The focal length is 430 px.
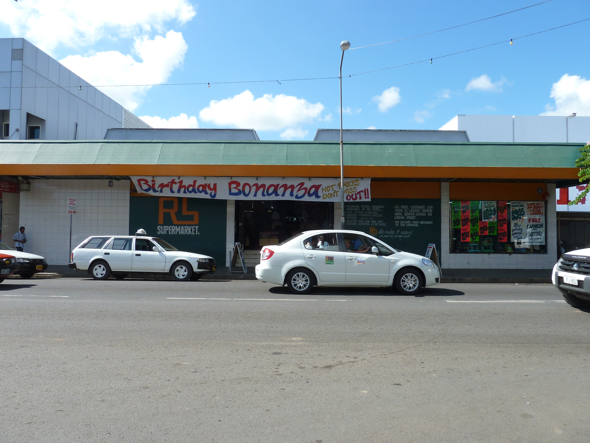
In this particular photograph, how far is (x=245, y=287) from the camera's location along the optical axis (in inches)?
465

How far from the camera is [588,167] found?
1532cm

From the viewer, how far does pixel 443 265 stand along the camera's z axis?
17281mm

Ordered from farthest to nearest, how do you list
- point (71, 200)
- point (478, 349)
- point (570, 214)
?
1. point (570, 214)
2. point (71, 200)
3. point (478, 349)

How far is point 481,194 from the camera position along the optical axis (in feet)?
56.9

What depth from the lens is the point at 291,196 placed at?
1656 centimetres

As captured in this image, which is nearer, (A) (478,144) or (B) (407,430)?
(B) (407,430)

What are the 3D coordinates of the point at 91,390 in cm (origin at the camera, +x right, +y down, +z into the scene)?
(-196, 163, 412)

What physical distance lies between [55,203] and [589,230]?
2438 cm

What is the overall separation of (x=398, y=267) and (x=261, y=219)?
350 inches

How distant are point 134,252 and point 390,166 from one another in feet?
30.9

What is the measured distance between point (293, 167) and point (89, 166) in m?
7.67

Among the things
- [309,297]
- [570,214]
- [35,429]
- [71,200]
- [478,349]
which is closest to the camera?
[35,429]

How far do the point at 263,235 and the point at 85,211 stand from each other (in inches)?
293

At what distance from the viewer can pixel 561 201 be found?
25.5 metres

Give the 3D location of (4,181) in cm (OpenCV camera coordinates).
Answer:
(-1161, -160, 1703)

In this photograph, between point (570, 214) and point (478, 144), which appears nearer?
point (478, 144)

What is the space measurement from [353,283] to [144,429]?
748 cm

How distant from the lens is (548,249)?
17359 mm

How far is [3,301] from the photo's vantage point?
902 centimetres

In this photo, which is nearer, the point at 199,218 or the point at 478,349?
the point at 478,349

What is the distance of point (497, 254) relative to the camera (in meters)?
17.2

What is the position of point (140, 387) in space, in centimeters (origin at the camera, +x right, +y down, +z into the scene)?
(-152, 163, 421)
